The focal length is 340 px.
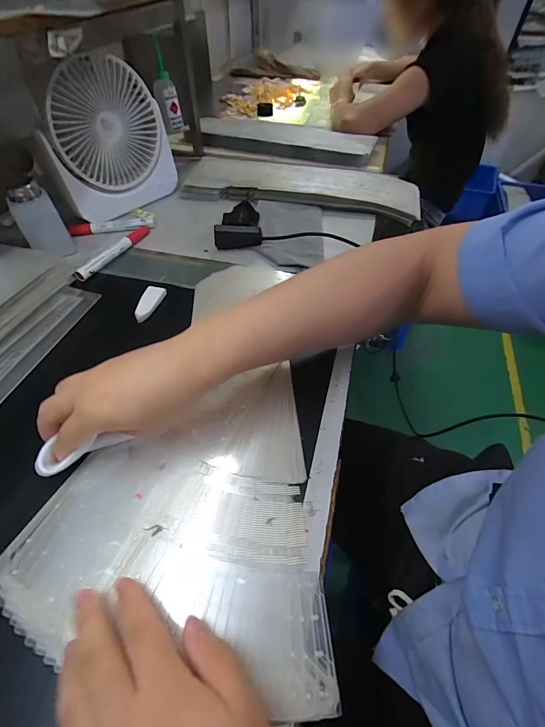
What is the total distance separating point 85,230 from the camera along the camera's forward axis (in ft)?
1.770

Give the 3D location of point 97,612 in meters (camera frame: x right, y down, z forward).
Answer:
(-0.106, 0.151, 0.203)

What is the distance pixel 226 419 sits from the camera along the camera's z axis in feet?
1.041

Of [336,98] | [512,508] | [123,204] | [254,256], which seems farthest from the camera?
[336,98]

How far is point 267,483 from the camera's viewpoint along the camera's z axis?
0.283m

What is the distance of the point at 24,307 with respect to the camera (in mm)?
375

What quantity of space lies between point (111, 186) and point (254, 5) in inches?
39.42

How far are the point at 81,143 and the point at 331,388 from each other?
505 mm

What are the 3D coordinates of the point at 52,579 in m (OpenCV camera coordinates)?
(-0.158, 0.155, 0.241)

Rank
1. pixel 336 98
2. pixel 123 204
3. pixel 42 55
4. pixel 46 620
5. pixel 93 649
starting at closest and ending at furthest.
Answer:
pixel 93 649, pixel 46 620, pixel 42 55, pixel 123 204, pixel 336 98

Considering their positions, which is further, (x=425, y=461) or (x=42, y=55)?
(x=425, y=461)

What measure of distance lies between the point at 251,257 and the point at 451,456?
0.443 metres

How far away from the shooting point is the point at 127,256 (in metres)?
0.516

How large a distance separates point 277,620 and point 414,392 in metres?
1.246

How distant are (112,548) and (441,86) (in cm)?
122.9

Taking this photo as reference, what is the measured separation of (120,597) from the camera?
0.689 ft

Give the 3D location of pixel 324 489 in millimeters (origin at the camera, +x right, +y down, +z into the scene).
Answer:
(44, 106, 283)

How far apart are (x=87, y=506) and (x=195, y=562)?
0.338 ft

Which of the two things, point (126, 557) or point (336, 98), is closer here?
point (126, 557)

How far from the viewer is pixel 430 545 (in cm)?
40.5

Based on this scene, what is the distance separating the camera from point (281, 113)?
1053mm

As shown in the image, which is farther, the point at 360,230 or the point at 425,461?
the point at 360,230

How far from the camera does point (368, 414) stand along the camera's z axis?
1.280 meters
